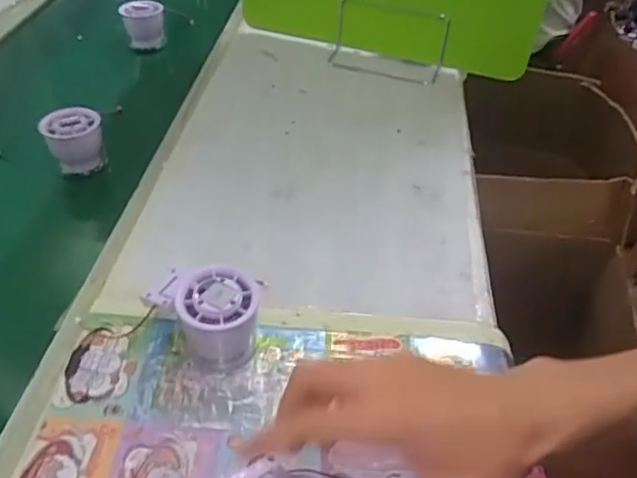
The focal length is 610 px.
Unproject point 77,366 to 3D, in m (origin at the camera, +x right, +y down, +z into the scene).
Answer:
(-0.175, 0.093, 0.445)

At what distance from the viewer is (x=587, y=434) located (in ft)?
0.999

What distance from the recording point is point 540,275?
2.982 ft

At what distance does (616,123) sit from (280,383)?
1.121 metres

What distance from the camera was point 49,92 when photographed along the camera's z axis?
1113 mm

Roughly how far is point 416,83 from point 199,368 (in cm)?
48.2

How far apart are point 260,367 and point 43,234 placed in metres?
0.776

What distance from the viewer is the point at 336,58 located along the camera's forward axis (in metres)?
0.818

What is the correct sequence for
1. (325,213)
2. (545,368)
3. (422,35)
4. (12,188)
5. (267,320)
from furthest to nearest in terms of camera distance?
(12,188) → (422,35) → (325,213) → (267,320) → (545,368)

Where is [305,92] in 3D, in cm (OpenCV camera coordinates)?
(-1.6, -18.0, 75.6)

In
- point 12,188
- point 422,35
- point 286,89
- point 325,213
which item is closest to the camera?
point 325,213

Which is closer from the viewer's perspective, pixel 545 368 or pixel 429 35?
pixel 545 368

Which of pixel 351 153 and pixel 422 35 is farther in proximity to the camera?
pixel 422 35

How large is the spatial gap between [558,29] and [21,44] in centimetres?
99.1

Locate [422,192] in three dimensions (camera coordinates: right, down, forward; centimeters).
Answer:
(10.6, -4.7, 62.5)

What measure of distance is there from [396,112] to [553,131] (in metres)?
0.672

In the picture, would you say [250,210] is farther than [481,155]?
No

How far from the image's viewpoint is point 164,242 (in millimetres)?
615

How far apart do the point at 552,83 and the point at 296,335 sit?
88.7 centimetres

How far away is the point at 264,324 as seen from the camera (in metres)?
0.485

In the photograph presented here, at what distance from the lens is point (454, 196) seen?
24.62 inches

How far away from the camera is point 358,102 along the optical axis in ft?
2.410

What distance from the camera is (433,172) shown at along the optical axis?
2.131 ft
